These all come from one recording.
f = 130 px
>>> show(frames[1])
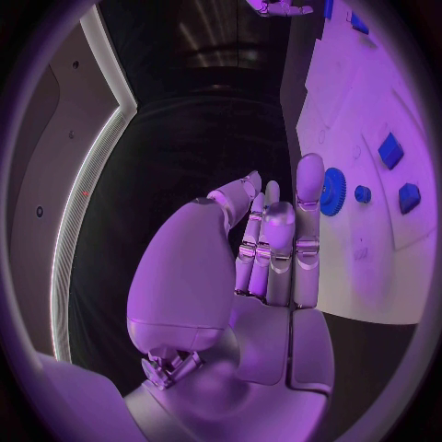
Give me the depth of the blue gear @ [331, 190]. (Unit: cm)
14.0 centimeters

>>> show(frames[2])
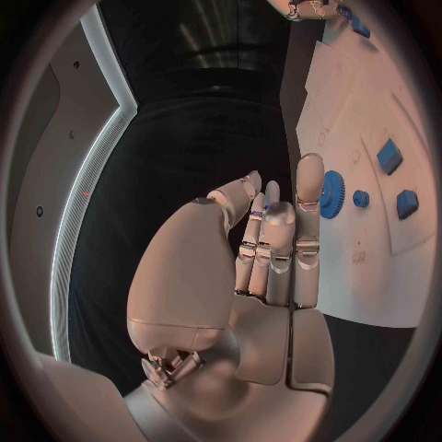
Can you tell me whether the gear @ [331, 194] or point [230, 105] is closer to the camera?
The gear @ [331, 194]

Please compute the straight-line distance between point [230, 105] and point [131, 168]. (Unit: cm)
93.9 centimeters

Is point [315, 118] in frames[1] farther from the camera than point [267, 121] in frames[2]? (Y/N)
N

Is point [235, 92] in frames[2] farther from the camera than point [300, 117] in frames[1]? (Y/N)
Y

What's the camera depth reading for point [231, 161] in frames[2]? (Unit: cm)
75.9 centimeters

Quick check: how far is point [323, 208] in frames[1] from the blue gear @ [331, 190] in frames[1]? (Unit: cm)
3.0 centimeters

